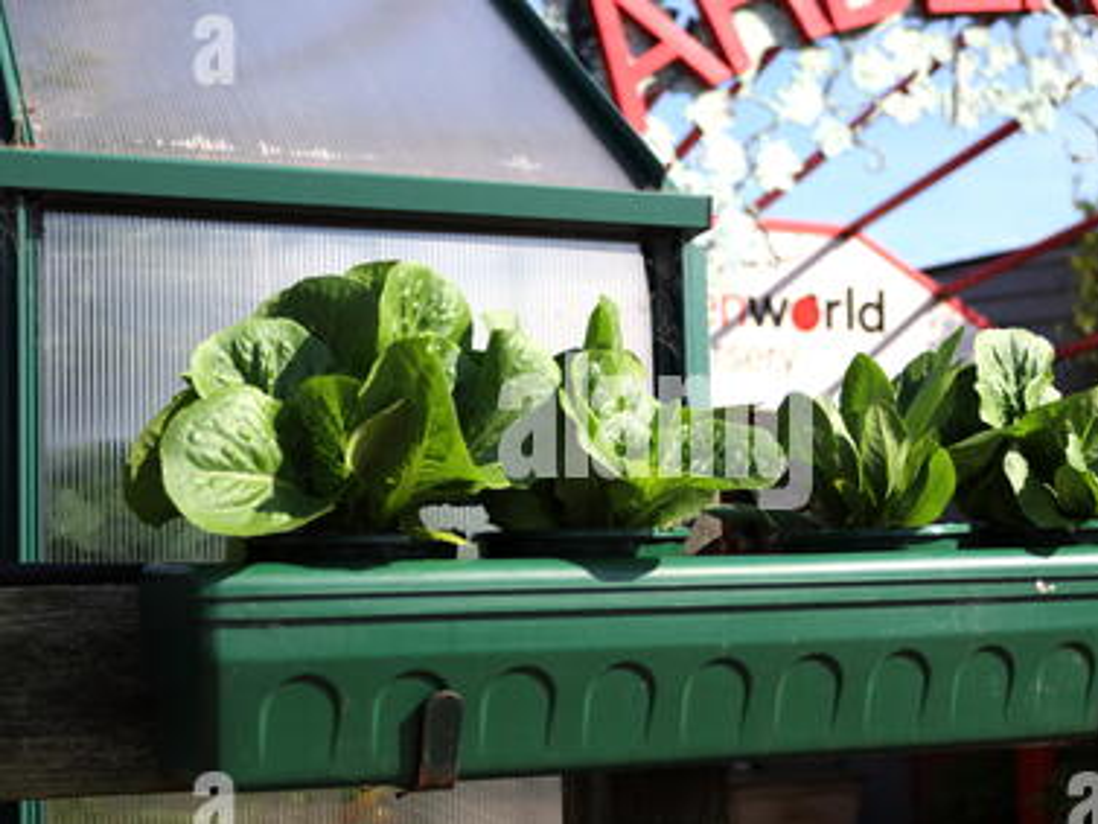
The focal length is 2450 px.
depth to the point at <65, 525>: 2.26 m
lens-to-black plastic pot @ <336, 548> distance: 1.69 m
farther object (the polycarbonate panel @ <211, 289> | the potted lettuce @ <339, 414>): The polycarbonate panel
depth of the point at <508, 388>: 1.78 m
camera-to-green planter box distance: 1.74 m
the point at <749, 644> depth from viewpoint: 1.75 m
